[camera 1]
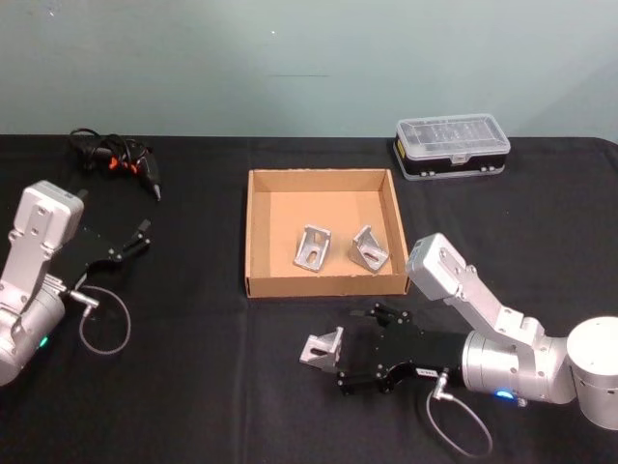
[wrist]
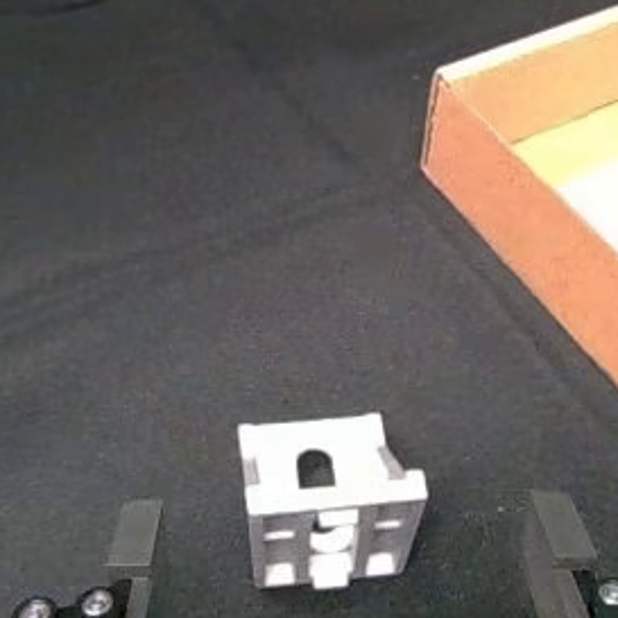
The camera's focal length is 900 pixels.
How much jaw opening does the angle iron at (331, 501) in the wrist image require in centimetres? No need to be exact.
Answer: 4 centimetres
